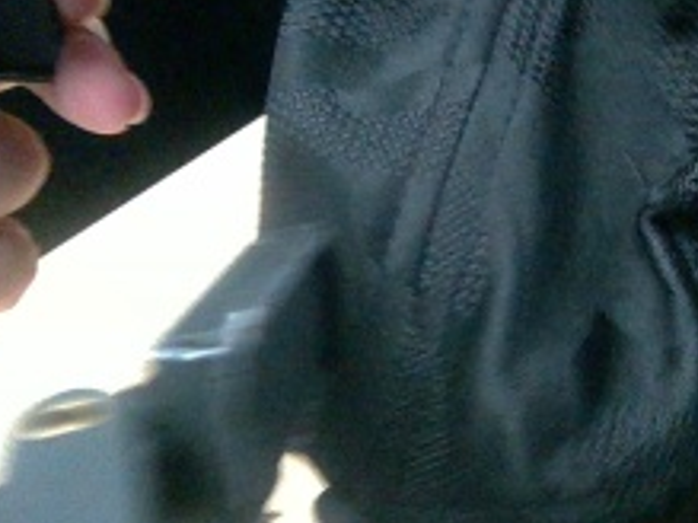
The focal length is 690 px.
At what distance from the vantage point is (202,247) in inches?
20.87

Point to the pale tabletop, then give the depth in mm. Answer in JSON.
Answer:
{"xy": [39, 352], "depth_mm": 484}

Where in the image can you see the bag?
(517,180)

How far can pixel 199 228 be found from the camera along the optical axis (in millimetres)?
554

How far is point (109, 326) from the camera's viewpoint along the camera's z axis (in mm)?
482

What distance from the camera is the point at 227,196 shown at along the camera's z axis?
1.912 ft

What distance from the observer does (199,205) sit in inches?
22.94
